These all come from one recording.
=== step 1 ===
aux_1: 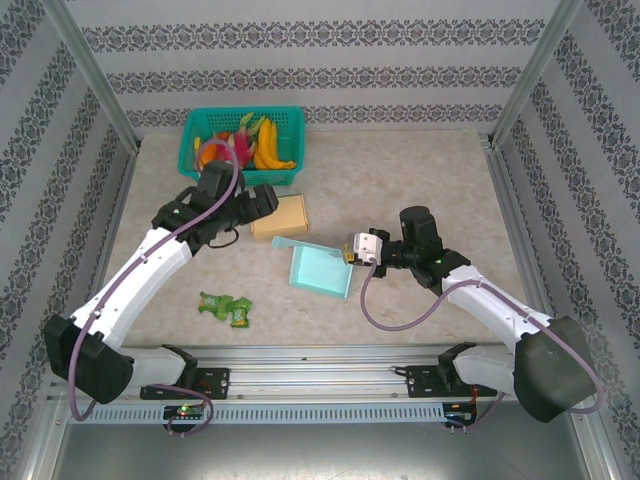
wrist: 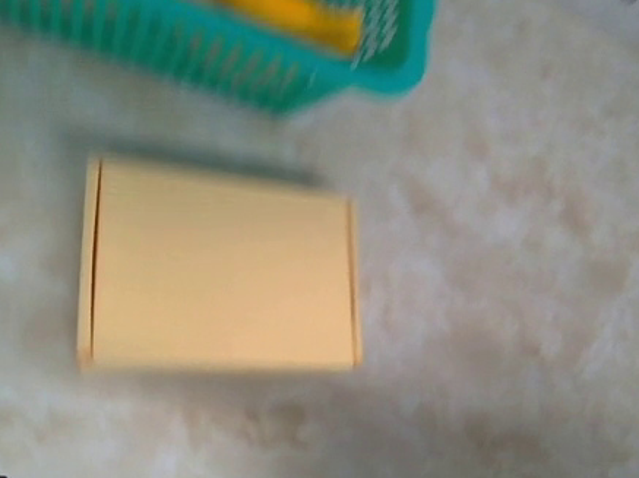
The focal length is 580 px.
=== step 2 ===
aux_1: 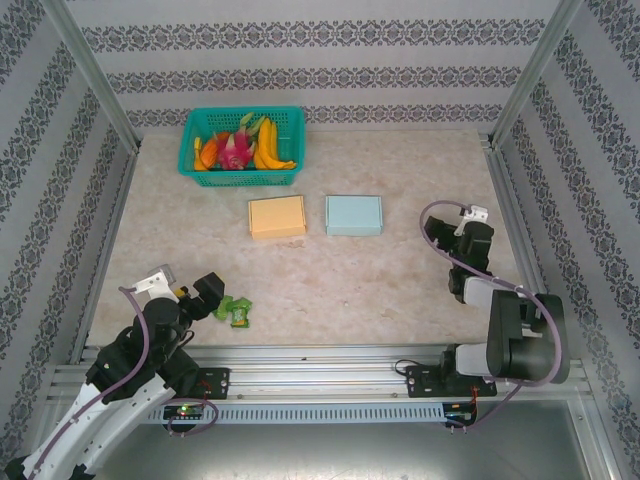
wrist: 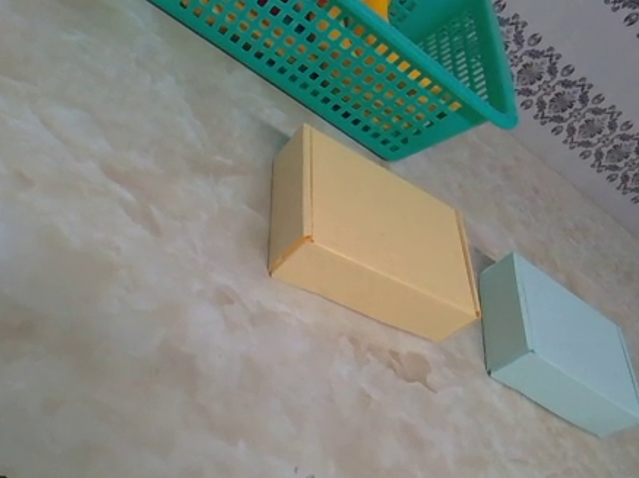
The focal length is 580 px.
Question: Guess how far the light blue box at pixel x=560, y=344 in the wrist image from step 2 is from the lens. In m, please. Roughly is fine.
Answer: 0.46

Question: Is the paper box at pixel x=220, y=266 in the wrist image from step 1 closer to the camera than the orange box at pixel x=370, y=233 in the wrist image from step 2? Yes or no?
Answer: Yes.

